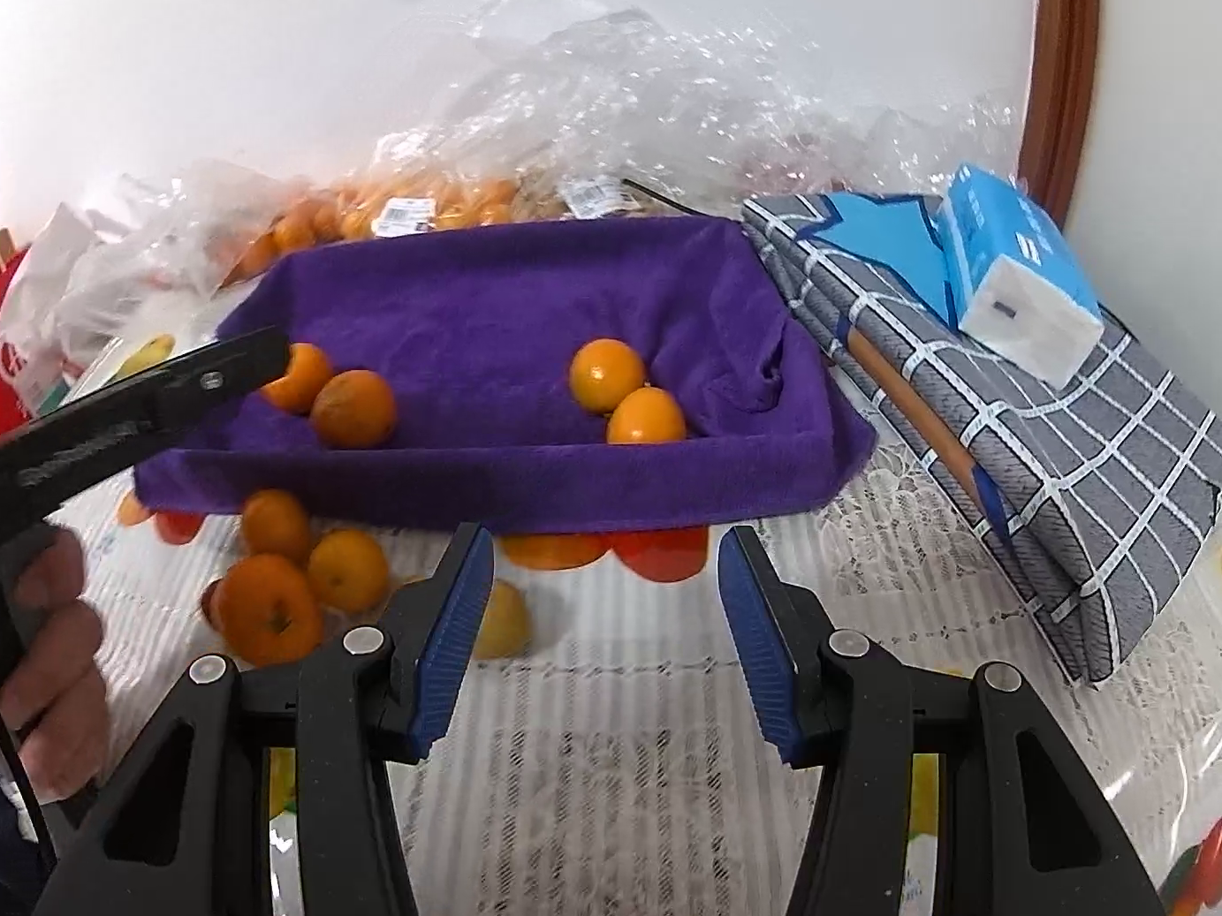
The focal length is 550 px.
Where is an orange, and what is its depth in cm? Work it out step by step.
Position in the image: (606, 369)
Endpoints: (575, 398), (632, 349)
Span in the image = √((632 − 575)² + (398 − 349)²) = 75 px
Actual span ≈ 3.4 cm
Depth = focal length × actual span ÷ span in the image = 550 × 3.4 ÷ 75 = 24.9 cm
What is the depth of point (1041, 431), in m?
0.20
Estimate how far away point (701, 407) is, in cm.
25.2
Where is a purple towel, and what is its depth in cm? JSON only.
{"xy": [474, 326], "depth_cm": 31.9}
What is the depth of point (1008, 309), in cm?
23.2
